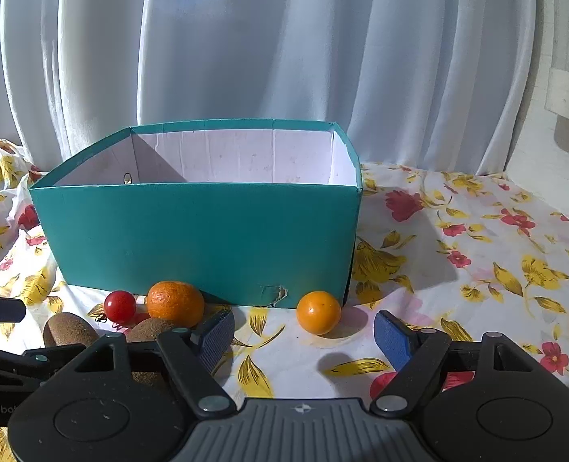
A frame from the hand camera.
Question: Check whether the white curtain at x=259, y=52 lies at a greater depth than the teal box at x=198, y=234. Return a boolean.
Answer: true

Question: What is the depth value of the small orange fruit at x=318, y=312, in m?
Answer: 0.205

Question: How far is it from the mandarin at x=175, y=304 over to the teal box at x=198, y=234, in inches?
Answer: 2.1

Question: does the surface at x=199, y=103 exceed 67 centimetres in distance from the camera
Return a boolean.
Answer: false

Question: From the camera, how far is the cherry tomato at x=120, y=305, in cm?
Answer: 21.0

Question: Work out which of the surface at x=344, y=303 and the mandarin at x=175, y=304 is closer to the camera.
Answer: mandarin at x=175, y=304

